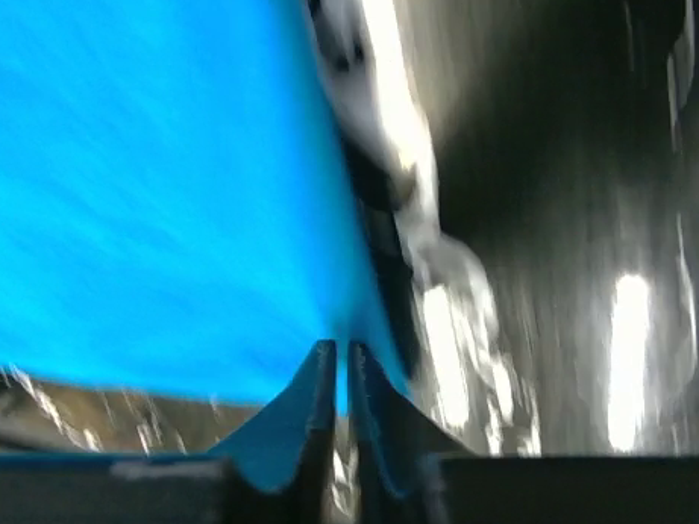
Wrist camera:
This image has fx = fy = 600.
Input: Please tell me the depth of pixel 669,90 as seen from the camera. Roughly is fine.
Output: It's 0.09 meters away.
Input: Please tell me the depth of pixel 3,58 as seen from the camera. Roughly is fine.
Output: It's 0.14 meters away.
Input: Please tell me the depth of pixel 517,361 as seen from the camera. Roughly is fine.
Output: It's 0.15 meters away.
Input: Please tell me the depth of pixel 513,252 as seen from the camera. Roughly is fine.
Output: It's 0.13 meters away.
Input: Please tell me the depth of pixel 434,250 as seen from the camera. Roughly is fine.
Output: It's 0.13 meters away.
